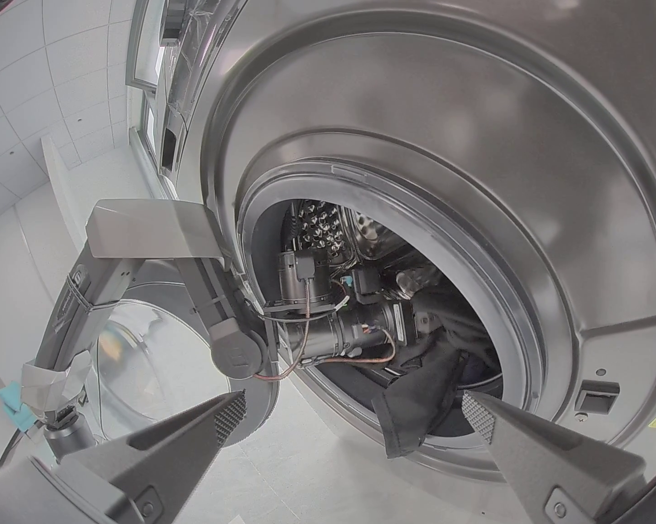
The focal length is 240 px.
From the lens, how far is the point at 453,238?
0.089 meters

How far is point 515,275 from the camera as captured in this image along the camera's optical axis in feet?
0.268

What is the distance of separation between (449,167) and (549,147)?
38 mm

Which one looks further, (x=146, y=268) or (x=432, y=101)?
(x=146, y=268)

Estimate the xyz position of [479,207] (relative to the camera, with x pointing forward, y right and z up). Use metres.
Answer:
(0.082, 0.060, 0.022)

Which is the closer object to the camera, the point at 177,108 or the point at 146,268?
the point at 177,108

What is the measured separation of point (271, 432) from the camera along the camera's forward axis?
62.1 cm

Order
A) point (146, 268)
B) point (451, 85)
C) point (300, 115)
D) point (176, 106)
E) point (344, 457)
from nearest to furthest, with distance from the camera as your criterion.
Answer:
point (451, 85), point (300, 115), point (176, 106), point (146, 268), point (344, 457)

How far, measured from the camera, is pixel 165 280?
1.023 ft

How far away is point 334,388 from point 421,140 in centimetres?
33.1

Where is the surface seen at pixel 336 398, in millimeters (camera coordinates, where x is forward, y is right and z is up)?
(324, 11, -207)

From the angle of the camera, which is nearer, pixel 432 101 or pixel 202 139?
pixel 432 101

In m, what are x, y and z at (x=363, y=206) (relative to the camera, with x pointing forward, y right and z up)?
(0.113, 0.017, 0.027)

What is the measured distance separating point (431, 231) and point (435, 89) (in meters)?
0.056

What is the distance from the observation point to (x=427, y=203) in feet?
0.301

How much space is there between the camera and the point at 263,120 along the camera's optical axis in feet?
0.461

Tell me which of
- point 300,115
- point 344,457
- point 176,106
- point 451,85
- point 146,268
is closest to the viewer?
point 451,85

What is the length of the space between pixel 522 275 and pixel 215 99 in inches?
8.27

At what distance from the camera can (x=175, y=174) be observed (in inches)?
11.86

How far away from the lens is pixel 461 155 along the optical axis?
0.077 meters

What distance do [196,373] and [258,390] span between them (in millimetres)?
110

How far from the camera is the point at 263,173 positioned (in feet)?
0.531

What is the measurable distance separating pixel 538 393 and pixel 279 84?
0.722 ft
